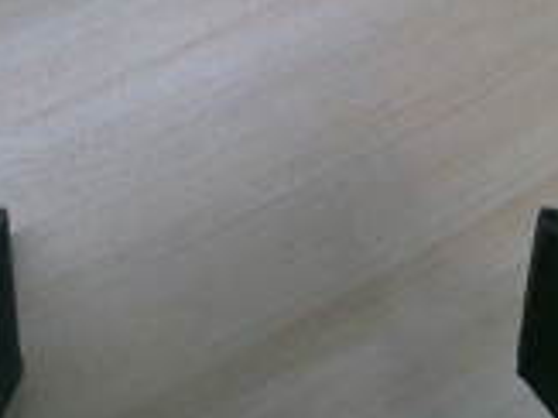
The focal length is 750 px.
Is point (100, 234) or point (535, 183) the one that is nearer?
point (100, 234)

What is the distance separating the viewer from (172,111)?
0.113 m

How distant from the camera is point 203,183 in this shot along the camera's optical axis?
0.372 ft

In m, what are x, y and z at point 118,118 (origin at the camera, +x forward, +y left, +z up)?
(0.110, 0.024, 0.014)

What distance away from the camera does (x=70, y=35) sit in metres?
0.110

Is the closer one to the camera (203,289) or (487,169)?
(203,289)

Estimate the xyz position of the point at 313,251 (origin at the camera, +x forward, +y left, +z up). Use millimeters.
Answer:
(118, -5, -7)

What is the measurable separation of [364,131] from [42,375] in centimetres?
6.4

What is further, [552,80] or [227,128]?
[552,80]

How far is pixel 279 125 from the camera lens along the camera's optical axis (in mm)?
119

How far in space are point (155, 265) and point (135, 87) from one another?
1.08 inches

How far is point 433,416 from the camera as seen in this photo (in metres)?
0.120

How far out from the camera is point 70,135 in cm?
10.7

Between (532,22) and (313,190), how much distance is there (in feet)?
0.179

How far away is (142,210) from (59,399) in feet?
0.096

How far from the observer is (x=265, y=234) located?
0.380ft

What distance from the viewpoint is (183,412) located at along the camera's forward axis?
0.107 meters

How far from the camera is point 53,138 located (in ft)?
0.348

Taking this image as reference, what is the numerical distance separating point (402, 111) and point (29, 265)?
66 millimetres

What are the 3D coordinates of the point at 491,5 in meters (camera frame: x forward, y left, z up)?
(0.138, -0.038, 0.036)

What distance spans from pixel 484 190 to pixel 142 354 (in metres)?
0.064
